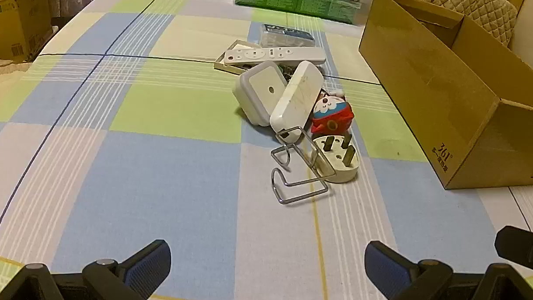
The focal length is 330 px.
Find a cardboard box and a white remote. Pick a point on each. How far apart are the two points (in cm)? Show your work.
Cardboard box: at (486, 120), depth ~ 27.2 cm
White remote: at (287, 55), depth ~ 44.9 cm
Offset across the image ~ 22.1 cm
Depth offset = 44.9 - 27.2 = 17.7 cm
Distance = sqrt(offset across the image**2 + depth offset**2) = sqrt(22.1**2 + 17.7**2) = 28.3 cm
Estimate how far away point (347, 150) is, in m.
0.324
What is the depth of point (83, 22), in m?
0.505
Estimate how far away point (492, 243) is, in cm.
29.5
